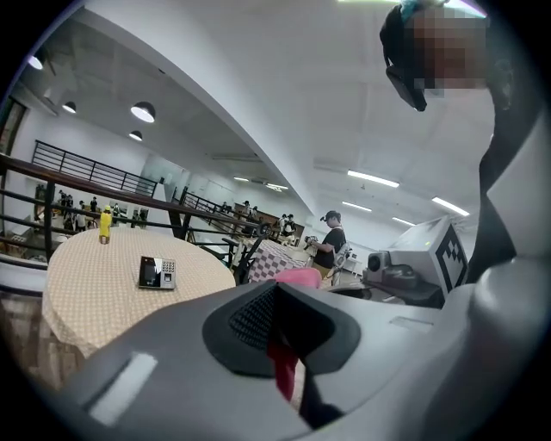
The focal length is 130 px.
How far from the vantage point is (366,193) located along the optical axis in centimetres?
535.1

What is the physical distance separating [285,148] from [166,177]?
23.673ft

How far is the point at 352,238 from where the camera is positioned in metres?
6.192

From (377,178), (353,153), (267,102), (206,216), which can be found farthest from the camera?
(353,153)

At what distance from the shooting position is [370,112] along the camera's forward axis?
1876 millimetres

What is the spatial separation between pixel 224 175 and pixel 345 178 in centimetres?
687.2

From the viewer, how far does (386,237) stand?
5544 millimetres

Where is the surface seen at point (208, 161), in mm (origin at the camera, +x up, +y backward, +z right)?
(3517, -7272, -4205)

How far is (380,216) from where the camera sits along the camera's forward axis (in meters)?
5.868

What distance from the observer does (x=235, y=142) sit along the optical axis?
16.949 feet

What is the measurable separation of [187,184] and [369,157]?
29.307 ft

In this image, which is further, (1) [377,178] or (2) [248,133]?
(1) [377,178]

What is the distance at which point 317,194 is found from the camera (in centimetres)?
693.7

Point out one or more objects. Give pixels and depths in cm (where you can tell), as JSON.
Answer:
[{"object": "yellow bottle", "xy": [103, 226]}, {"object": "checkered table", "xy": [276, 256], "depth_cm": 186.1}, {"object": "round table", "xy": [87, 301]}, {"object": "standing person", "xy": [331, 241]}]

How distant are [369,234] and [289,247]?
6037 mm

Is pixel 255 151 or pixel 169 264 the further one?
pixel 255 151

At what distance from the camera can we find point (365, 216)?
6.172 meters

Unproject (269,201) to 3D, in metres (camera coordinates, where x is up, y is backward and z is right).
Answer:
(0.934, -7.402, -0.331)
